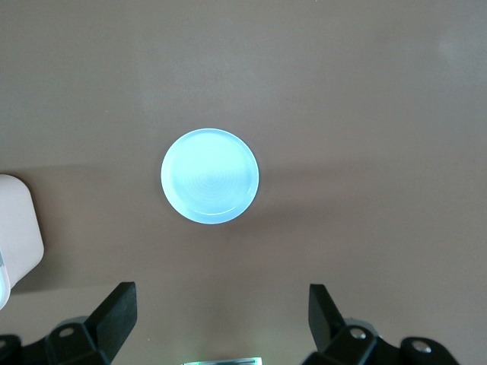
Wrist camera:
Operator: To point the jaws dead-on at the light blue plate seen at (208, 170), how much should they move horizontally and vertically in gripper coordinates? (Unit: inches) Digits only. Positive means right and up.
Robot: (-2.2, 1.5)
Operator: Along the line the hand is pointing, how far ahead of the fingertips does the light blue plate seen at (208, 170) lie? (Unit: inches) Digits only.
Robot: 16.2
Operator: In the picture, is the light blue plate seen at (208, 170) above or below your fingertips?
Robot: above
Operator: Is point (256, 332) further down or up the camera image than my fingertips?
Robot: down
